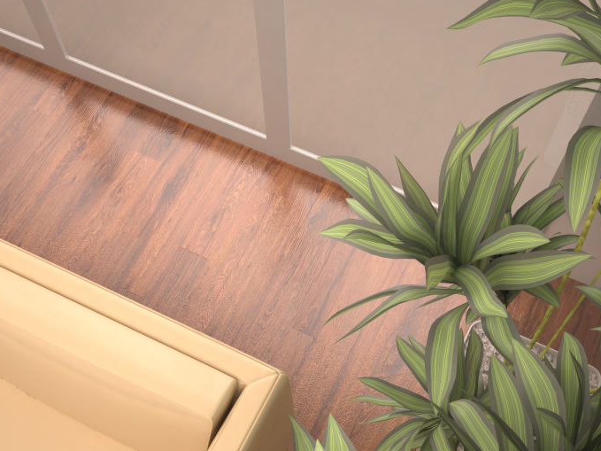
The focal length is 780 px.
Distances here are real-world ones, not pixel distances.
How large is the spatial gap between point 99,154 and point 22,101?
440 millimetres

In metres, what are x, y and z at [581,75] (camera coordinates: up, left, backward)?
(0.38, -0.73, -2.07)

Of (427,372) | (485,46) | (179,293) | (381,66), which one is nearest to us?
(427,372)

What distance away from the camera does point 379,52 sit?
2.35 metres

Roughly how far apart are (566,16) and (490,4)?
0.16 metres

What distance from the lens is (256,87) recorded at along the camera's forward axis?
279cm

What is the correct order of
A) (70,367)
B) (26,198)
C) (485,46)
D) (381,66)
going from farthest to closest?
1. (26,198)
2. (381,66)
3. (485,46)
4. (70,367)

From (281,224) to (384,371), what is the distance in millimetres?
693

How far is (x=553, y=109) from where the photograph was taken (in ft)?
7.25

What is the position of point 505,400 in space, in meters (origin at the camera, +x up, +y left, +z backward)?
(-0.33, -0.39, -1.47)

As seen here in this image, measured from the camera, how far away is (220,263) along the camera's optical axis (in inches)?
115

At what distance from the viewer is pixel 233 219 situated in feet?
9.86

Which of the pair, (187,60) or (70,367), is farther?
(187,60)

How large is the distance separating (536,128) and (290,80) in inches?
32.7

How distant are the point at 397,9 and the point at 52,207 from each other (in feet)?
5.19

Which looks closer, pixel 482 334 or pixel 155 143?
pixel 482 334

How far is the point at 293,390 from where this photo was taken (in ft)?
8.75

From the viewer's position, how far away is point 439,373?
143 centimetres

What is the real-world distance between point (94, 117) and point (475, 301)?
2.34 m

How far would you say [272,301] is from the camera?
9.29ft

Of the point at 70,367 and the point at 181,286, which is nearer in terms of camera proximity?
the point at 70,367

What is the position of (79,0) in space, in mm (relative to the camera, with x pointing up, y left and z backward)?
(797, 789, -2864)

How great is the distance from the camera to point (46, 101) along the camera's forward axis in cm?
329
